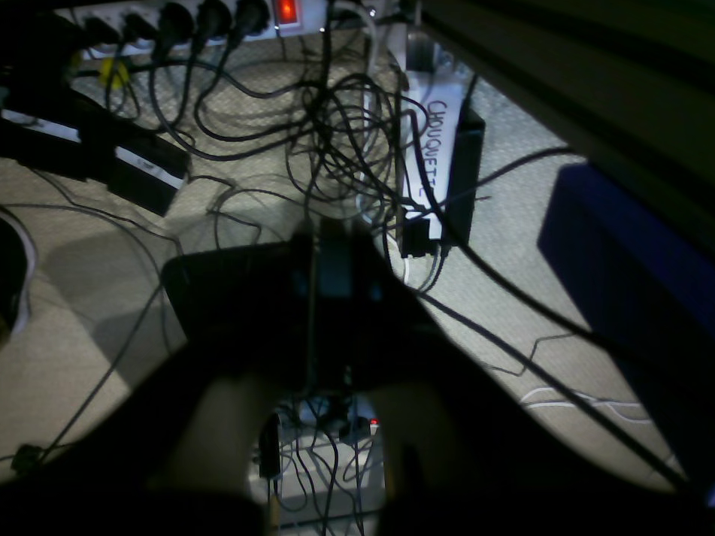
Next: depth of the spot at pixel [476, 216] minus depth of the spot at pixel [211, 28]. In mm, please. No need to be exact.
337 mm
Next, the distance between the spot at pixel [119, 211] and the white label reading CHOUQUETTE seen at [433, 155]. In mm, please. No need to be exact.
519 mm
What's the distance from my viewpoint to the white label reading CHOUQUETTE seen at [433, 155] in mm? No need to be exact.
591 mm
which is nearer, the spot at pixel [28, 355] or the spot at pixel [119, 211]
The spot at pixel [119, 211]
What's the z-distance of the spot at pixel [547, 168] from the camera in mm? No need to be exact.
718 mm
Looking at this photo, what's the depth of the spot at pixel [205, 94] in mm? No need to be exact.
584 mm
